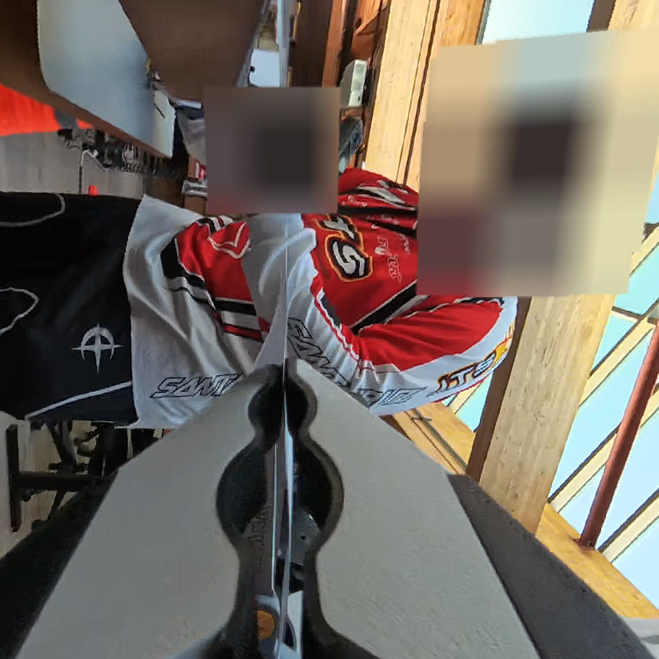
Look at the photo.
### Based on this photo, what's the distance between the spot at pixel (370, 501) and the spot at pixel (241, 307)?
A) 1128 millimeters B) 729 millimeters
B

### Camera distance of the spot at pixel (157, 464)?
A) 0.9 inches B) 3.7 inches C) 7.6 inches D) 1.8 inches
B

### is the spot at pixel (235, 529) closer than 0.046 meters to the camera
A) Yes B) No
B

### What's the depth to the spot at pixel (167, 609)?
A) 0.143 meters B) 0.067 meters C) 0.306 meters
B

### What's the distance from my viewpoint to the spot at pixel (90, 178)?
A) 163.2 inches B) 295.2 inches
A

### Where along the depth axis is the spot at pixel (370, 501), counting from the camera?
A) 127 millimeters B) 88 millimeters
B

